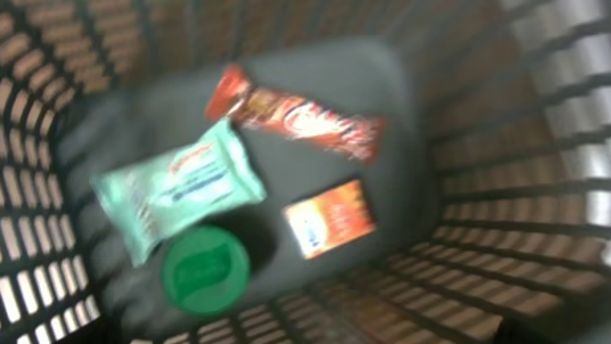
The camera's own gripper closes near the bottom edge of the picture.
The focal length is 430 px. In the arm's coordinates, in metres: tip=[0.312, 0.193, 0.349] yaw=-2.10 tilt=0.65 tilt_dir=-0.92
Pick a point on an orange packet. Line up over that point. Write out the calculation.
Orange packet: at (330, 219)
Where the gripper would land: (211, 273)
Error right in the picture ≈ 0.111 m
Error up in the picture ≈ 0.046 m
Picture right, in the arm's axes = (cos(yaw), sin(yaw)) = (cos(-2.10), sin(-2.10)) = (-0.505, -0.863)
Picture up, in the arm's axes = (-sin(yaw), cos(yaw)) = (0.863, -0.505)
Move = error right * picture right + error up * picture up = 0.111 * (-0.505, -0.863) + 0.046 * (0.863, -0.505) = (-0.016, -0.119) m
Target = tip + move = (0.312, 0.193) + (-0.016, -0.119) = (0.296, 0.074) m
Length of the move = sqrt((-0.016)^2 + (-0.119)^2) = 0.120 m
Lined up before the move (within 0.02 m)? 0.120 >= 0.02, so no
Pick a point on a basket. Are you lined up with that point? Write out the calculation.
Basket: at (547, 206)
Where the gripper would land: (211, 273)
Error right in the picture ≈ 0.248 m
Error up in the picture ≈ 0.055 m
Picture right, in the arm's axes = (cos(yaw), sin(yaw)) = (cos(-2.10), sin(-2.10)) = (-0.505, -0.863)
Picture up, in the arm's axes = (-sin(yaw), cos(yaw)) = (0.863, -0.505)
Move = error right * picture right + error up * picture up = 0.248 * (-0.505, -0.863) + 0.055 * (0.863, -0.505) = (-0.078, -0.242) m
Target = tip + move = (0.312, 0.193) + (-0.078, -0.242) = (0.234, -0.049) m
Length of the move = sqrt((-0.078)^2 + (-0.242)^2) = 0.254 m
Lined up (within 0.02 m)? 0.254 >= 0.02, so no
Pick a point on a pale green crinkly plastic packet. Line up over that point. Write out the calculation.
Pale green crinkly plastic packet: at (197, 181)
Where the gripper would land: (211, 273)
Error right in the picture ≈ -0.012 m
Error up in the picture ≈ 0.078 m
Picture right, in the arm's axes = (cos(yaw), sin(yaw)) = (cos(-2.10), sin(-2.10)) = (-0.505, -0.863)
Picture up, in the arm's axes = (-sin(yaw), cos(yaw)) = (0.863, -0.505)
Move = error right * picture right + error up * picture up = -0.012 * (-0.505, -0.863) + 0.078 * (0.863, -0.505) = (0.073, -0.029) m
Target = tip + move = (0.312, 0.193) + (0.073, -0.029) = (0.385, 0.164) m
Length of the move = sqrt(0.073^2 + (-0.029)^2) = 0.079 m
Lined up before the move (within 0.02 m)? 0.079 >= 0.02, so no
